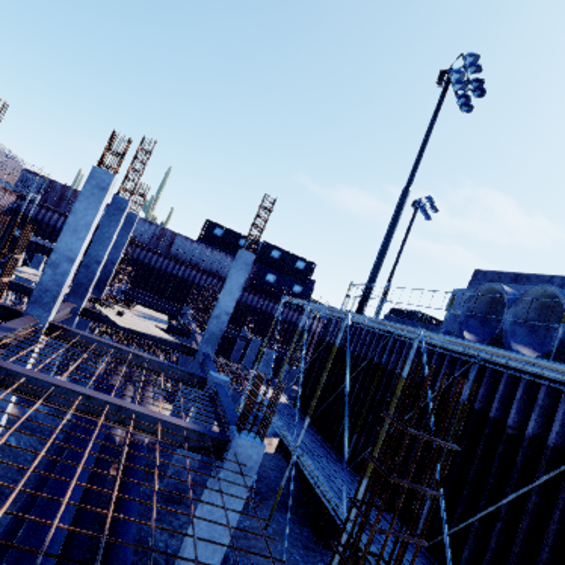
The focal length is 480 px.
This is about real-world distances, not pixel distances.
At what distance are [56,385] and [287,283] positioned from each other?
39.0 metres

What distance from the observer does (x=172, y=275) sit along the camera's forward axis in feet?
138

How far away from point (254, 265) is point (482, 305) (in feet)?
114

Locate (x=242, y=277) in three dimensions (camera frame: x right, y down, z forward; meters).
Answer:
(-1.52, -0.24, 18.66)

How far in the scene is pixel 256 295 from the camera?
43.8 m

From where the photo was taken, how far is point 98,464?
40.3ft

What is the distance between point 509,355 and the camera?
7.82 m

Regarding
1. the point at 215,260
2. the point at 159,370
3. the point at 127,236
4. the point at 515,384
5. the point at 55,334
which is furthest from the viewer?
the point at 215,260

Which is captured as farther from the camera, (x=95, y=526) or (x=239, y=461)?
(x=95, y=526)

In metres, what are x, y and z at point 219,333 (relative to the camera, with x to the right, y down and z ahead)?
(-2.35, 1.88, 18.54)

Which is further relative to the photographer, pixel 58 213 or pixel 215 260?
pixel 215 260

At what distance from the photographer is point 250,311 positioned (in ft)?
143

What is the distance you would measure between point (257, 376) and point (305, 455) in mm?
5007

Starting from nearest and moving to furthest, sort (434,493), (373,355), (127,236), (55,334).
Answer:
(434,493)
(55,334)
(373,355)
(127,236)

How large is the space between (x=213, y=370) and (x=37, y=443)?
266 inches

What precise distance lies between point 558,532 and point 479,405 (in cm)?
280

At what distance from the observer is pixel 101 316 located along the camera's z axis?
702 inches

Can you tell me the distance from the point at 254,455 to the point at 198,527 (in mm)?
1491

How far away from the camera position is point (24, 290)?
1725 cm

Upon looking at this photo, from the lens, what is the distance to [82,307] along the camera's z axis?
17.6 metres

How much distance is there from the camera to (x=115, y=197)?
57.5 feet

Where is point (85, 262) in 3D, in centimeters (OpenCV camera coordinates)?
(-697, -76, 1740)

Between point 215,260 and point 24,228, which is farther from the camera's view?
point 215,260
